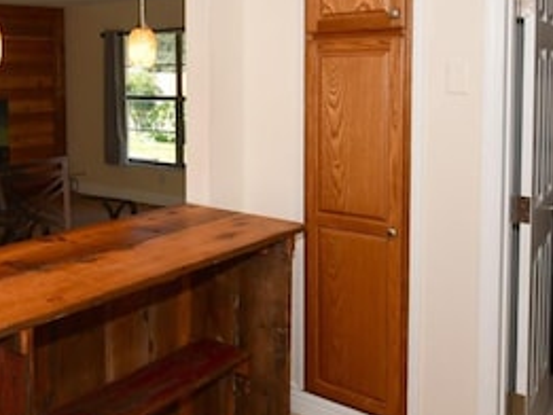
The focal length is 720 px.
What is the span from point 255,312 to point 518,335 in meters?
0.99

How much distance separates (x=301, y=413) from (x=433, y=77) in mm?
1586

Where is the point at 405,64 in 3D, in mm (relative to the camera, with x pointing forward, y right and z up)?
(2923, 478, 553)

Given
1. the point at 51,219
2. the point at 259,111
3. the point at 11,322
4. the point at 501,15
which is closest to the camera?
the point at 11,322

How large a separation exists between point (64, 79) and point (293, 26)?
218 inches

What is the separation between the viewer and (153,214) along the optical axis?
300cm

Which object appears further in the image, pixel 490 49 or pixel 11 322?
pixel 490 49

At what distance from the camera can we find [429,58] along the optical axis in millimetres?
2889

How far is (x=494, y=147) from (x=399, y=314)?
0.76 m

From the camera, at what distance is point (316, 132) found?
3.14m

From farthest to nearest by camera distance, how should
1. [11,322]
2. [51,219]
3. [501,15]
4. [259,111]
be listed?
[51,219] > [259,111] > [501,15] > [11,322]

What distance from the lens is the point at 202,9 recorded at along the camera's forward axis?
3.08 metres

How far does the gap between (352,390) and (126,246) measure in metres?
1.29

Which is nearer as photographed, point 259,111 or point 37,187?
point 259,111

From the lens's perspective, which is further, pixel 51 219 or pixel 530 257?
pixel 51 219

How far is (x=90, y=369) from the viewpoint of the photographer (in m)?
2.58

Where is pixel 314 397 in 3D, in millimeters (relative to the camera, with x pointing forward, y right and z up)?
(3336, 151, -843)

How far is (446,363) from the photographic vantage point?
300 cm

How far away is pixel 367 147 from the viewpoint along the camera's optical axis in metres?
3.04

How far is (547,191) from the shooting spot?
10.7 feet

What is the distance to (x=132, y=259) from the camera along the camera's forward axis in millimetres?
2316

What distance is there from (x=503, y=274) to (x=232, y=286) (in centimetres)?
101

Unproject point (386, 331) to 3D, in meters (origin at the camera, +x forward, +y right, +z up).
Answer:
(3.11, 0.43, -0.50)
